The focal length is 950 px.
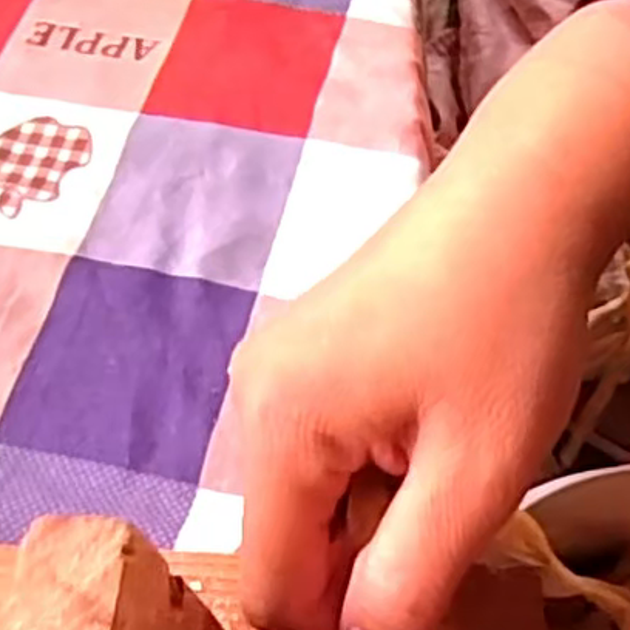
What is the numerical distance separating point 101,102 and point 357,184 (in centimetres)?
11.8

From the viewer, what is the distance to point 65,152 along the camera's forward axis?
401 millimetres

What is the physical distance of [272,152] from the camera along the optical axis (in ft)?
1.293

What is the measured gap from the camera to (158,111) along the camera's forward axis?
409 millimetres

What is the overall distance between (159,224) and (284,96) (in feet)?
0.271

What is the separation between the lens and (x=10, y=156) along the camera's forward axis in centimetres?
40.1

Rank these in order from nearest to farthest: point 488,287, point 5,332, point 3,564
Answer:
point 488,287 → point 3,564 → point 5,332

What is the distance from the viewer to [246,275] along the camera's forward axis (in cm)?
36.5

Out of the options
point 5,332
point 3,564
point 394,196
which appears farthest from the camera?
point 394,196

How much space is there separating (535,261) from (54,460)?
19.2cm

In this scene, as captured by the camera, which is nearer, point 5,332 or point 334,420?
point 334,420

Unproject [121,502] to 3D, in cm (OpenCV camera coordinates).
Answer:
(-6.3, 6.1, 32.1)

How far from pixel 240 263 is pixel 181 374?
0.166 ft

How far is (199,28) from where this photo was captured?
1.422 feet

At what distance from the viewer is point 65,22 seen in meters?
0.438

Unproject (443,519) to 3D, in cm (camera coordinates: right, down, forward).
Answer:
(2.7, 4.2, 20.0)

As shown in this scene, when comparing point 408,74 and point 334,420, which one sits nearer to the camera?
point 334,420

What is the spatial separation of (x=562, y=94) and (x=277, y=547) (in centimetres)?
12.2

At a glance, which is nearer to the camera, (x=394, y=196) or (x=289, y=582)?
(x=289, y=582)

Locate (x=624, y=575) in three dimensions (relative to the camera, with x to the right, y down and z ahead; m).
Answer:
(0.166, 0.139, 0.512)

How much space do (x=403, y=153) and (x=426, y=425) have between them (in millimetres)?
210

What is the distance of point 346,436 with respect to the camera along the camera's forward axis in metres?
0.208

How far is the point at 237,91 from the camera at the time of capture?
1.348 feet
